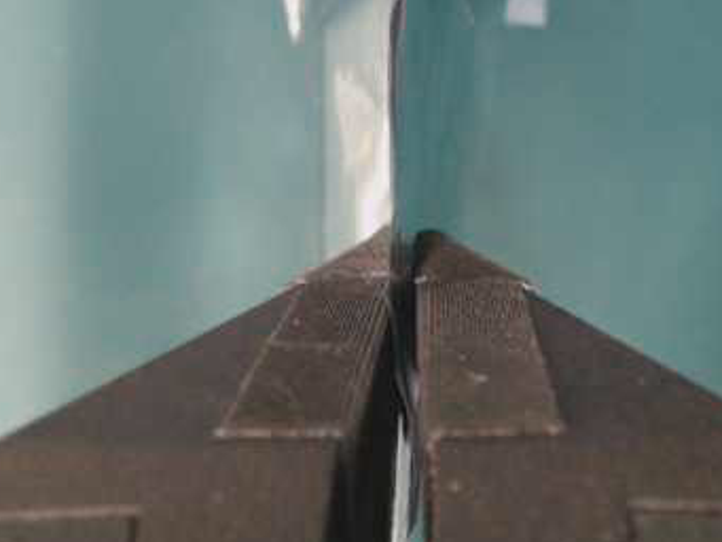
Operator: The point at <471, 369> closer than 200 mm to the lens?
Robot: Yep.
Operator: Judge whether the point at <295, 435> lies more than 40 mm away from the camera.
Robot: Yep.
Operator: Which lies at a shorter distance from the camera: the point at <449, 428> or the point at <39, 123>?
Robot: The point at <449, 428>.
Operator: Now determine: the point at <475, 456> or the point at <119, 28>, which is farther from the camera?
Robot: The point at <119, 28>.
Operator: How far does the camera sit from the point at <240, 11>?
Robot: Around 302 mm.
